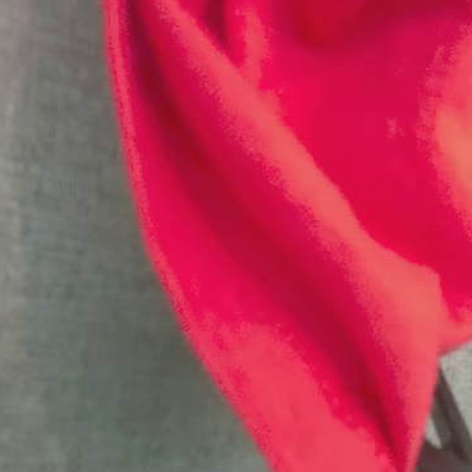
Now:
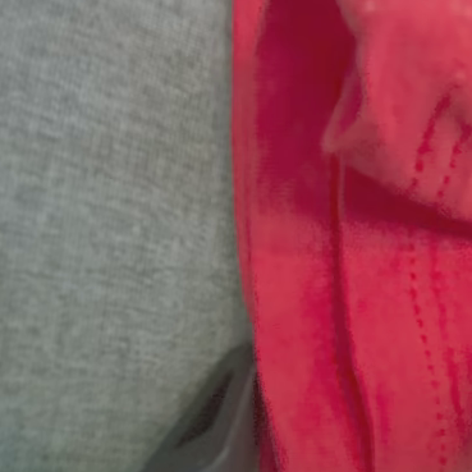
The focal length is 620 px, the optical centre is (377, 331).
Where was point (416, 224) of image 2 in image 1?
out of view
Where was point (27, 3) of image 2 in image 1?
out of view
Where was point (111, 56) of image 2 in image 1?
out of view
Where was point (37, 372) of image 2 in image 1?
out of view
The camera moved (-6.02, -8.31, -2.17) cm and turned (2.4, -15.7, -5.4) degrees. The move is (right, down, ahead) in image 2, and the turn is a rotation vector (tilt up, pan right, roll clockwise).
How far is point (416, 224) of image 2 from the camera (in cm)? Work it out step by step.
Match in image 1: out of view, so can't triangulate
Estimated depth ≈ 10.2 cm
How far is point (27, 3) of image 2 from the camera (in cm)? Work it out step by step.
Match in image 1: out of view, so can't triangulate
Estimated depth ≈ 8.3 cm
